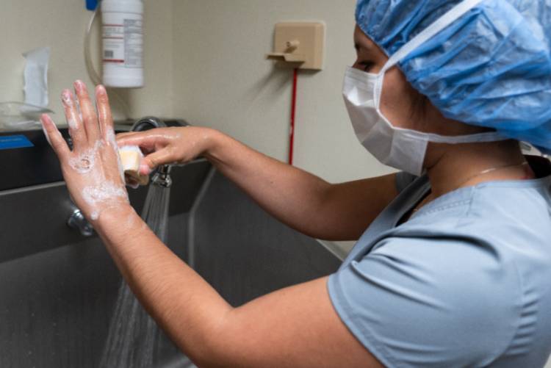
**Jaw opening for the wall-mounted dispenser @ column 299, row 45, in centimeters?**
about 10cm

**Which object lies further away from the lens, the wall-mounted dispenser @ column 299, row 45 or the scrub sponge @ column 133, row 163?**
the wall-mounted dispenser

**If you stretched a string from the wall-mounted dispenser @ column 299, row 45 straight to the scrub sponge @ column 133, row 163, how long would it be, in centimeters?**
about 54cm

